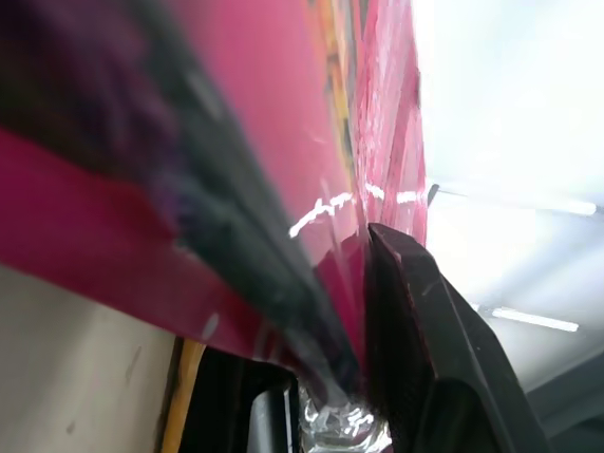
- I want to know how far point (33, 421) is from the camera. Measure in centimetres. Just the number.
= 9.0
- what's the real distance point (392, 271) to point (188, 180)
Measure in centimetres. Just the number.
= 3.7
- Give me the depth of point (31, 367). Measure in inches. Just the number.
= 3.3
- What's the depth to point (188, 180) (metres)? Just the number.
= 0.060
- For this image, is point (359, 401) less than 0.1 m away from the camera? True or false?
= True
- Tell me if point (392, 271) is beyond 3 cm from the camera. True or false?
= True
